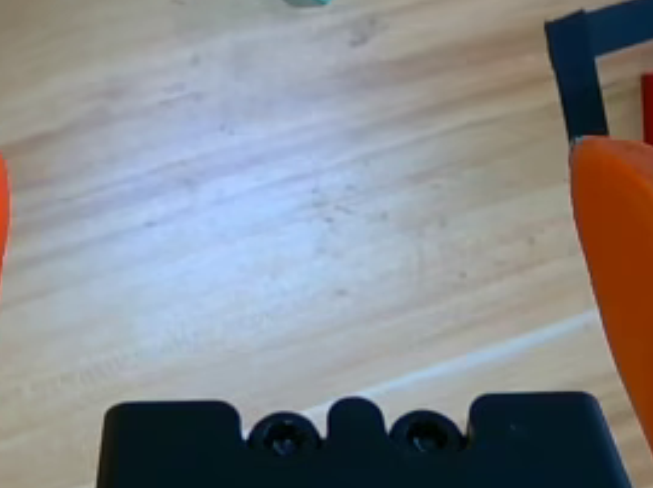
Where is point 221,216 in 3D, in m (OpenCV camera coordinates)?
(-0.042, -0.011, 0.376)

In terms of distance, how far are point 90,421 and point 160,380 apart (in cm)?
3.2

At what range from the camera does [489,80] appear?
400 mm

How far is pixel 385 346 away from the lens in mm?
410

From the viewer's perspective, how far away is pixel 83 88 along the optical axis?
34.8 centimetres

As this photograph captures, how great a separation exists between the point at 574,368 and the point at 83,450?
21.5 cm

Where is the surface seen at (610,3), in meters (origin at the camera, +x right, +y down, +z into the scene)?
(0.121, -0.103, 0.410)

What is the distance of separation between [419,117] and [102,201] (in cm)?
13.3

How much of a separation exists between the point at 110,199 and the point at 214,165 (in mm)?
42

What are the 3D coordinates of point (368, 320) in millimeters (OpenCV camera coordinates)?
(17, 31, 405)

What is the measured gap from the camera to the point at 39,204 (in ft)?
1.16

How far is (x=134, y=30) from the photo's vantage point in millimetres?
350

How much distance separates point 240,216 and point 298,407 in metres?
0.09

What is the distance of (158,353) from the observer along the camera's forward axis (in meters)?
0.38

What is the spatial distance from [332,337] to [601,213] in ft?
0.90

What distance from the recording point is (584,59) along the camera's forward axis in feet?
1.35

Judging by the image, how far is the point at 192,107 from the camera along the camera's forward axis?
0.36 meters

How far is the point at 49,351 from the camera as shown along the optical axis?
366mm
